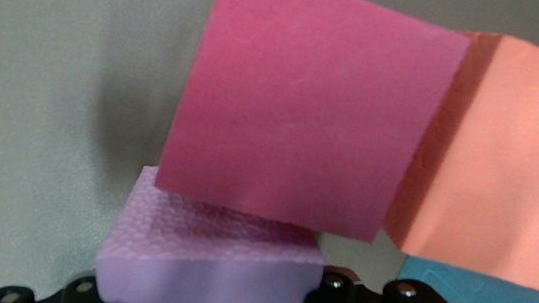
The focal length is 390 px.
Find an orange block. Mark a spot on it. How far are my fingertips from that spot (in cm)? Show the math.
Where the fingertips would meet: at (218, 241), depth ~ 16.4 cm
Orange block: at (490, 170), depth ~ 10.0 cm
Forward = object depth - fingertip depth = 10.0 - 16.4 = -6.4 cm
Right of the fingertips ~ 7.6 cm
Down from the fingertips ~ -4.2 cm
Total distance = sqrt(forward**2 + right**2 + down**2) = sqrt((-6.4)**2 + 7.6**2 + (-4.2)**2) = 10.8 cm
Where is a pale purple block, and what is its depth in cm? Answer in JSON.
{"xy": [213, 273], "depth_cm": 10.0}
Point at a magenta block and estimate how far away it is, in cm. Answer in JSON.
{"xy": [306, 96], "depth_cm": 8.8}
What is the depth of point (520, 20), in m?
0.15
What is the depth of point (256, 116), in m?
0.09
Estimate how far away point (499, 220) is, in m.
0.10
